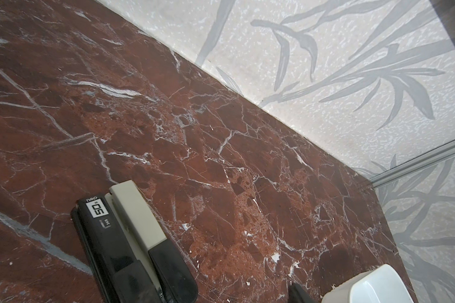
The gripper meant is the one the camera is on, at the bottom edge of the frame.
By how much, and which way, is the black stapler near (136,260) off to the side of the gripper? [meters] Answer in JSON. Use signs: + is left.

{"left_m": 0.078}

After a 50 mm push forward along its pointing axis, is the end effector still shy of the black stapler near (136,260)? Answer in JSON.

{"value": true}

